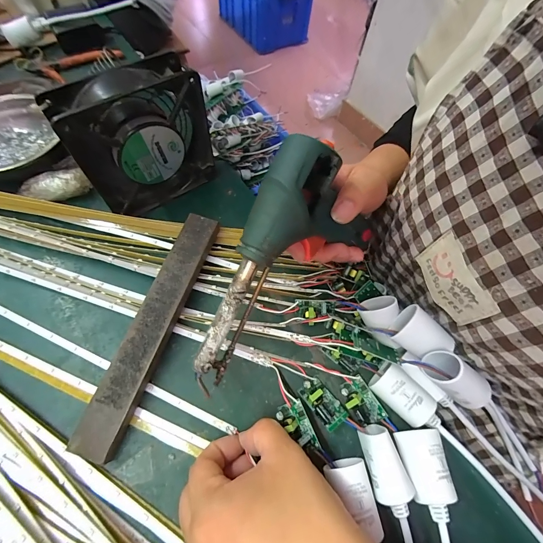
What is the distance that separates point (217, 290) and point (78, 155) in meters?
0.155

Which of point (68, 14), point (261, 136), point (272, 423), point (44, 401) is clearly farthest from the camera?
point (261, 136)

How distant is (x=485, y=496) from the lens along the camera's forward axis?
0.213 meters

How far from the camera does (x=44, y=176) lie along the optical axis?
0.292m

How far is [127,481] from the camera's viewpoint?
203 millimetres

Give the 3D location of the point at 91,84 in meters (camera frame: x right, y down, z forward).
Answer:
(-0.139, -0.144, 0.217)

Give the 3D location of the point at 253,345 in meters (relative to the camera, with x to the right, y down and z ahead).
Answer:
(-0.016, 0.064, 0.250)

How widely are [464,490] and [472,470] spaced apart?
0.015 meters

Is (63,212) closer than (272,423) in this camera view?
No

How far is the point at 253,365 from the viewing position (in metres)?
0.245

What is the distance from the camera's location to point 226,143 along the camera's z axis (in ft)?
2.523

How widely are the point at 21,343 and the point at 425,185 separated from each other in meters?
0.350

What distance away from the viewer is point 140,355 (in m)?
0.222

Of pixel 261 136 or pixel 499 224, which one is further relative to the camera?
pixel 261 136

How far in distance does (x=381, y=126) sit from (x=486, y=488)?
5.418 ft

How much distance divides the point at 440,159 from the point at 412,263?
0.082 meters

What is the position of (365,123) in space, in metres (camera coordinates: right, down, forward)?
(0.527, -0.829, 1.593)

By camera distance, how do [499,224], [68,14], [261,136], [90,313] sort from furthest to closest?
[261,136], [68,14], [90,313], [499,224]

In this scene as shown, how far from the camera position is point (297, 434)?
0.206 meters

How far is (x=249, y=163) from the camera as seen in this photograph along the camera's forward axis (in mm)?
781

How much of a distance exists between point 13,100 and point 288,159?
0.378 meters

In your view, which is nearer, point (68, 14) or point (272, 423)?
point (272, 423)

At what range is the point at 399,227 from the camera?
24.8cm
